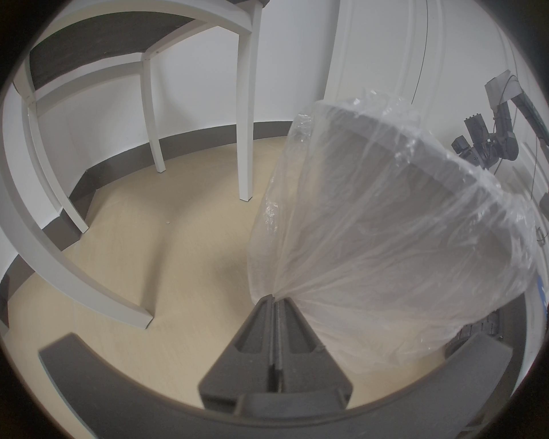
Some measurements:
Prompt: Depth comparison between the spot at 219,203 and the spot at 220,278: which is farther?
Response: spot at 219,203

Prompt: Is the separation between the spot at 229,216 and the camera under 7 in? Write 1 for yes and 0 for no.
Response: 0

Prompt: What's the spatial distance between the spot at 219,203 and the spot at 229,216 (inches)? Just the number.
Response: 2.2

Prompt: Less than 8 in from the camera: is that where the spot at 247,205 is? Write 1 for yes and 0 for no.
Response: 0

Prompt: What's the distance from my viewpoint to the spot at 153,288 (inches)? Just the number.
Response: 7.7

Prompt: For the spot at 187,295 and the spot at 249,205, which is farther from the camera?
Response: spot at 249,205

